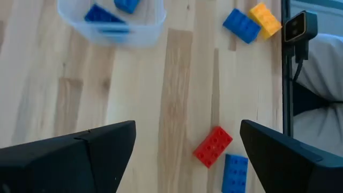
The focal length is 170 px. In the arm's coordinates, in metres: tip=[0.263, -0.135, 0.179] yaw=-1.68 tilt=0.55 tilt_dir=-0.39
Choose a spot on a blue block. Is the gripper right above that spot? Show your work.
Blue block: at (234, 172)
Going straight down, the gripper lands at: (161, 128)
Offset right in the picture ≈ 0.122 m
Offset up in the picture ≈ -0.073 m
Picture right, in the arm's axes = (cos(yaw), sin(yaw)) = (cos(-1.68), sin(-1.68)) = (-0.109, -0.994)
Picture up, in the arm's axes = (-sin(yaw), cos(yaw)) = (0.994, -0.109)
Move = offset right * picture right + offset up * picture up = 0.122 * (-0.109, -0.994) + (-0.073) * (0.994, -0.109) = (-0.086, -0.113) m
Goal = tip + move = (0.263, -0.135) + (-0.086, -0.113) = (0.177, -0.248) m
Distance to move = sqrt((-0.086)^2 + (-0.113)^2) = 0.142 m
Lined up (within 0.02 m)? 0.142 >= 0.02, so no
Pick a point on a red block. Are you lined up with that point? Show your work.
Red block: at (213, 147)
Going straight down, the gripper lands at: (161, 128)
Offset right in the picture ≈ 0.085 m
Offset up in the picture ≈ -0.031 m
Picture right, in the arm's axes = (cos(yaw), sin(yaw)) = (cos(-1.68), sin(-1.68)) = (-0.109, -0.994)
Picture up, in the arm's axes = (-sin(yaw), cos(yaw)) = (0.994, -0.109)
Move = offset right * picture right + offset up * picture up = 0.085 * (-0.109, -0.994) + (-0.031) * (0.994, -0.109) = (-0.040, -0.081) m
Goal = tip + move = (0.263, -0.135) + (-0.040, -0.081) = (0.223, -0.216) m
Distance to move = sqrt((-0.040)^2 + (-0.081)^2) = 0.090 m
Lined up (within 0.02 m)? 0.090 >= 0.02, so no
